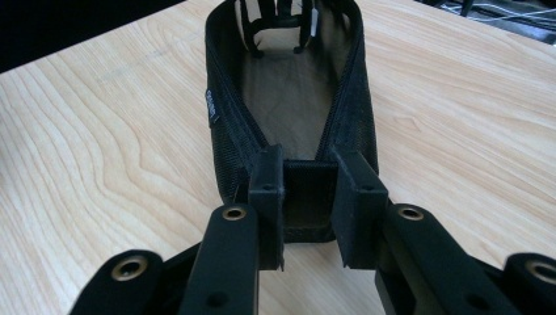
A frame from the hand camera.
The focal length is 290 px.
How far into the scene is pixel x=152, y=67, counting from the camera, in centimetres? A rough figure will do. 27 centimetres.
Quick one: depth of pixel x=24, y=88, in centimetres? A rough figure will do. 26 centimetres.
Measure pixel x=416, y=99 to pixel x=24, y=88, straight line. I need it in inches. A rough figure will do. 14 inches.
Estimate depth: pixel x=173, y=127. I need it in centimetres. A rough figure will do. 22 centimetres.
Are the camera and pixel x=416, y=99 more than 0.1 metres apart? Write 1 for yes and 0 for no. 1
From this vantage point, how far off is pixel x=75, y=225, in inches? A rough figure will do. 7 inches.
